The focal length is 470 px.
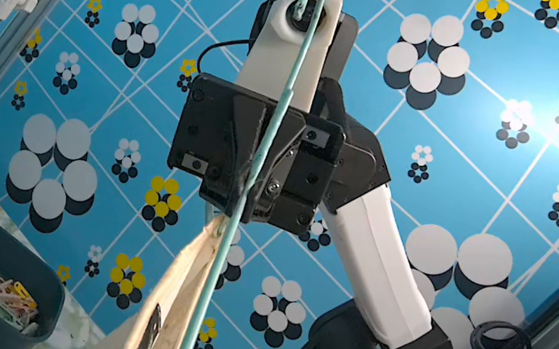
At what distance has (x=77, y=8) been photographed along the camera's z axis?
0.872 meters

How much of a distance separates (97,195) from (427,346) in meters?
0.650

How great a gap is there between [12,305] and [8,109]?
41.9 cm

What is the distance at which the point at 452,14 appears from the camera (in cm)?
82.3

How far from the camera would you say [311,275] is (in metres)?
0.883

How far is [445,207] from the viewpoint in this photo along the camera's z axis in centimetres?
85.4

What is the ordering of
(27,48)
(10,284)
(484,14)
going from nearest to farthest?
(10,284) < (484,14) < (27,48)

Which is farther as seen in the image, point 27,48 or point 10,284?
point 27,48

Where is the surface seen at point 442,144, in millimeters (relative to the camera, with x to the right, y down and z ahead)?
(251, -52, 846)

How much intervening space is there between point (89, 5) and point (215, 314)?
24.40 inches

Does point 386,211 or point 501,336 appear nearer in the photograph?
point 386,211

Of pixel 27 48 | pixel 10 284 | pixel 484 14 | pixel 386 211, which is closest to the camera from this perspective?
pixel 386 211

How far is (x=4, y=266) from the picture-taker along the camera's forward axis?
72.7cm

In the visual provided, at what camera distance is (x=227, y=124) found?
28.5 cm

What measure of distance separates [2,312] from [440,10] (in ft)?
2.695

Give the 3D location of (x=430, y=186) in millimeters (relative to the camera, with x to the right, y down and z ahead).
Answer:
(233, 11, 854)

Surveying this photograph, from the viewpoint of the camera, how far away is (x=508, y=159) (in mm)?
836

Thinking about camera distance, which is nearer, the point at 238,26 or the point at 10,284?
the point at 10,284

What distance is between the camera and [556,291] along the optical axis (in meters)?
0.841

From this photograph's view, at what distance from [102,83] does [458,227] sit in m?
0.673

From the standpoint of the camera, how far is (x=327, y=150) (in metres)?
0.312

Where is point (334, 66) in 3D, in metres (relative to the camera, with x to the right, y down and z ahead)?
(0.033, -0.068, 0.321)

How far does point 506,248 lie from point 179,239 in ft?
1.751
